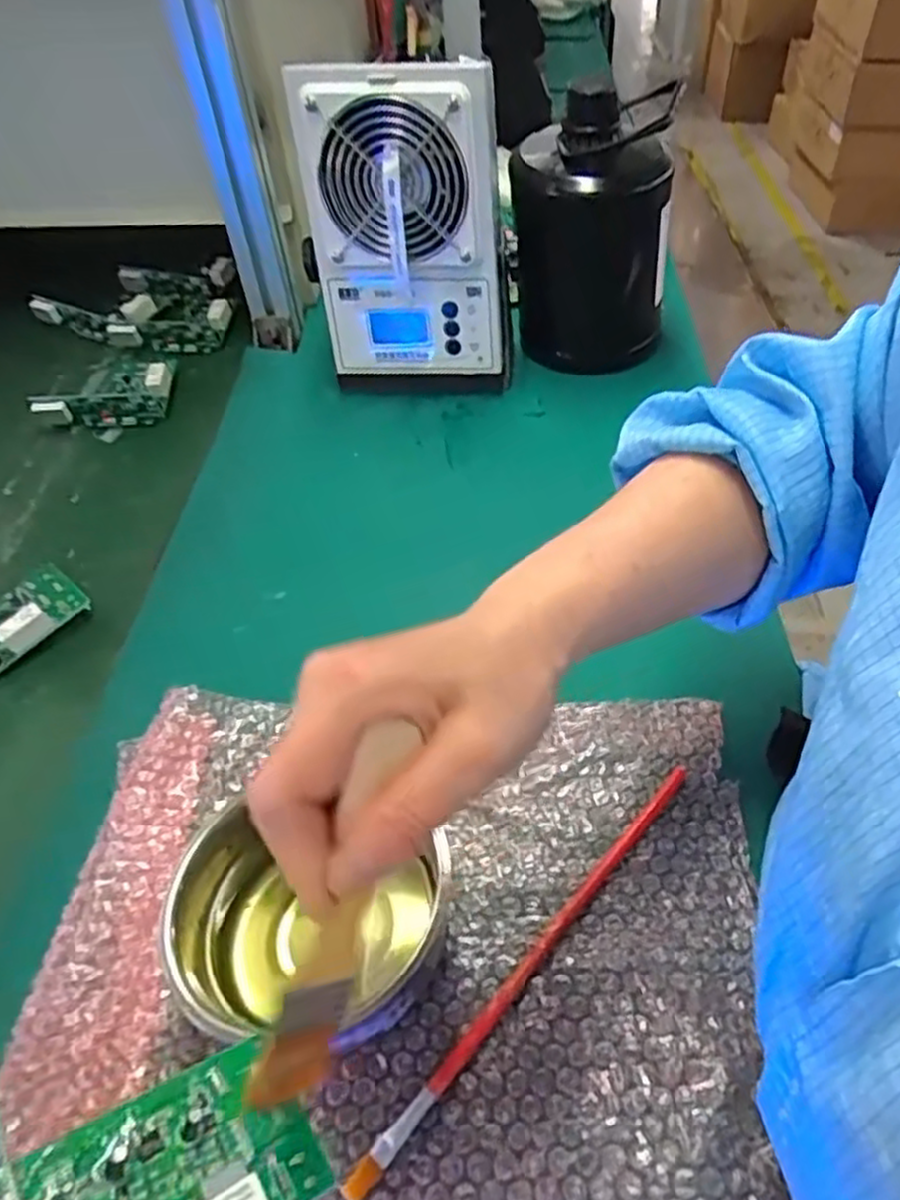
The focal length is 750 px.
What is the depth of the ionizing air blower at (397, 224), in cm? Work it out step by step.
Opposite edges: (387, 63), (412, 386)
Real size: about 27.1 cm
Apparent size = sqrt((412 - 387)^2 + (386 - 63)^2) = 324 px
Distance = focal length * real size / apparent size = 750 * 27.1 / 324 = 62.7 cm
